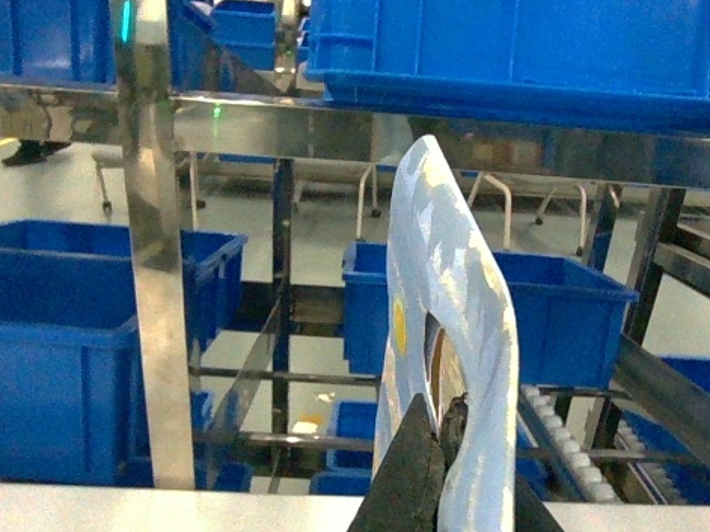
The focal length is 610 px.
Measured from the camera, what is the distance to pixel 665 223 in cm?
110.8

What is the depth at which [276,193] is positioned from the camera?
1153mm

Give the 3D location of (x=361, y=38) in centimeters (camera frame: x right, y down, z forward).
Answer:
(0.4, -14.9, 39.7)

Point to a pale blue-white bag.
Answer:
[469, 291]

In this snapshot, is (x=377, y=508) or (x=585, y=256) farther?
(x=585, y=256)

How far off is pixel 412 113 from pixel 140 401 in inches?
16.63

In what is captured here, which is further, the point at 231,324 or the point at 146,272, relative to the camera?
the point at 231,324

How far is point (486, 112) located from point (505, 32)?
6.2 centimetres

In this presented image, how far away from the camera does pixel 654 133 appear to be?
1.497 ft

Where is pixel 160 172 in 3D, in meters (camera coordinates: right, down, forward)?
(-0.140, -0.067, 0.445)

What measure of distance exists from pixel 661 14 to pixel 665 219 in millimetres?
799

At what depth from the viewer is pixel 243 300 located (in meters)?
1.23

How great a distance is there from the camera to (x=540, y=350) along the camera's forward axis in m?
0.97

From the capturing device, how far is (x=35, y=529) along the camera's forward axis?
50.8cm

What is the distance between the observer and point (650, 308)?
1.19 m

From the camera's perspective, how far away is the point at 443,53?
40.4 centimetres

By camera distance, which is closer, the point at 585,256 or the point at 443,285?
the point at 443,285

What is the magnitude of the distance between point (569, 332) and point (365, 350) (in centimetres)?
33.0
